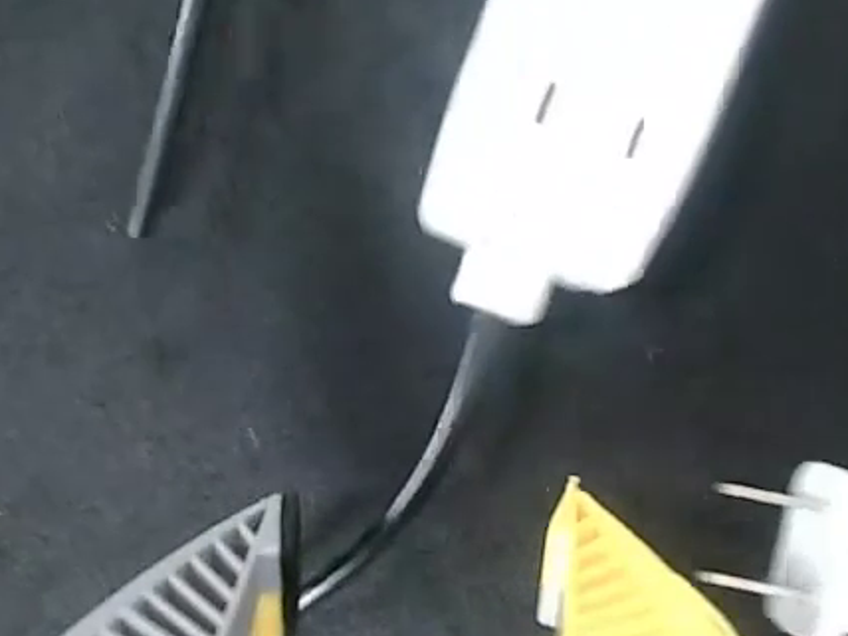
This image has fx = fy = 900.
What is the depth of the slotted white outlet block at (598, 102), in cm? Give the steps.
True span ≈ 3.2 cm
Edge pixels: (468, 52), (708, 145)
Apparent span = √((708 − 468)² + (145 − 52)²) = 257 px
Distance from the camera = focal length × true span ÷ apparent span = 900 × 3.2 ÷ 257 = 11.2 cm
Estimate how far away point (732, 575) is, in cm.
13.9
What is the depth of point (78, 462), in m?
0.147
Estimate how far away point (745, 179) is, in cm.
13.0
